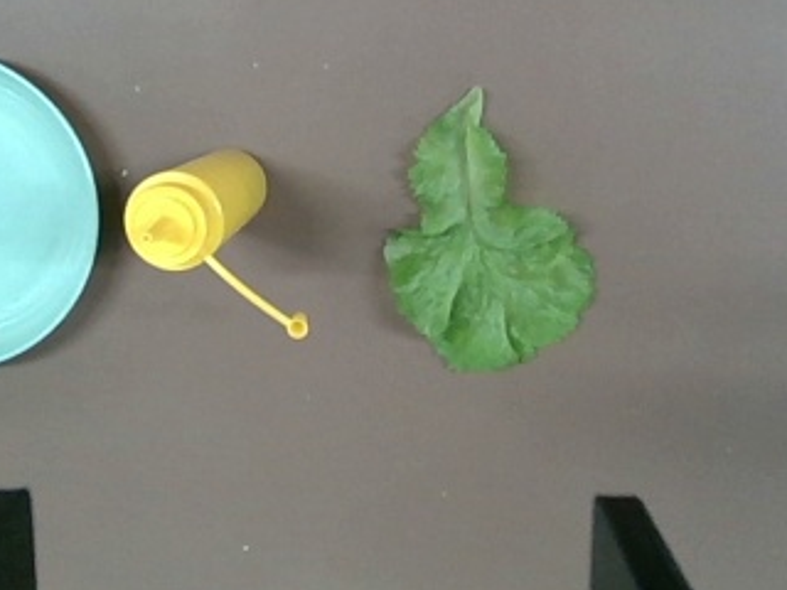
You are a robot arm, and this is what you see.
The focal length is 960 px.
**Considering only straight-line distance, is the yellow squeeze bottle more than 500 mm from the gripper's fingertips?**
no

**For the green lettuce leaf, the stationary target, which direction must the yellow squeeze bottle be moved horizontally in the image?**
right

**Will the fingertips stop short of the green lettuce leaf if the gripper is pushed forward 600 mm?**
no

